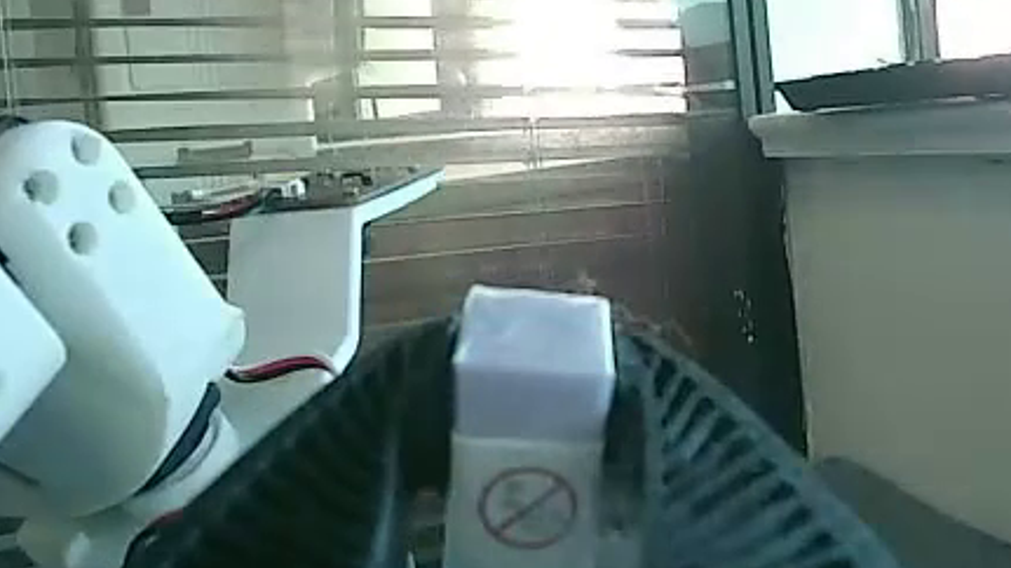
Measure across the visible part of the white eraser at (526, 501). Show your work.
True size ≈ 1.6 cm
Opposite edges: (445, 497), (598, 506)
Size in the image = √((598 − 445)² + (506 − 497)²) = 153 px
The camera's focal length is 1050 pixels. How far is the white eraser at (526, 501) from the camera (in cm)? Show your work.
Depth = focal length × true size ÷ size in the image = 1050 × 1.6 ÷ 153 = 11.0 cm
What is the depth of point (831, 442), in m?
0.783
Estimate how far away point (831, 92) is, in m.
0.664
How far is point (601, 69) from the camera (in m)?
0.784
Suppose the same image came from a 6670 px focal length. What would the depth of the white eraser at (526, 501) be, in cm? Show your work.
Depth = focal length × true size ÷ size in the image = 6670 × 1.6 ÷ 153 = 69.8 cm
